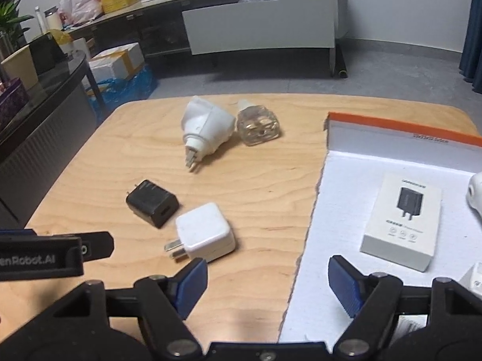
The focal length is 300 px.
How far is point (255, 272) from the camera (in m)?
0.23
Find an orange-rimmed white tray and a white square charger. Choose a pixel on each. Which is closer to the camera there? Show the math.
Orange-rimmed white tray: pixel (349, 156), depth ≈ 30.7 cm
White square charger: pixel (206, 232), depth ≈ 22.8 cm
Compare the depths: 22.8 < 30.7
Answer: white square charger
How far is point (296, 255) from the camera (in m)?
0.24
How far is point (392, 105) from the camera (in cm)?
37.7
